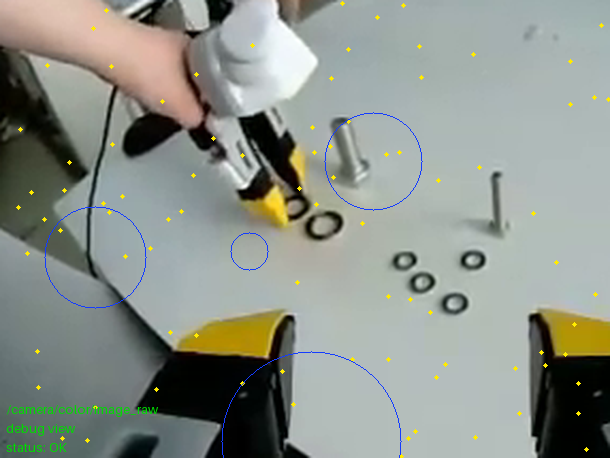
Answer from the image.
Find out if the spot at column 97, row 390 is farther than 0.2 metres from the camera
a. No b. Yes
b
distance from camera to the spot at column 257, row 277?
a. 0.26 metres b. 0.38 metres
b
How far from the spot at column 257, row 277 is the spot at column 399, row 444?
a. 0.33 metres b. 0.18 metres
b
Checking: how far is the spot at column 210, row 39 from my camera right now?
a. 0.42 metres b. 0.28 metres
b
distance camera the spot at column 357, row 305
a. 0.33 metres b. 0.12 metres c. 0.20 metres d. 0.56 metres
a
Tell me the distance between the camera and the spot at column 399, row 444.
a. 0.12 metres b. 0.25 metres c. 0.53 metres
b
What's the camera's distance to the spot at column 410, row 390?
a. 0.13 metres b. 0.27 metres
b
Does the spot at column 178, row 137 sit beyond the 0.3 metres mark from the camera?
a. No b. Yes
b
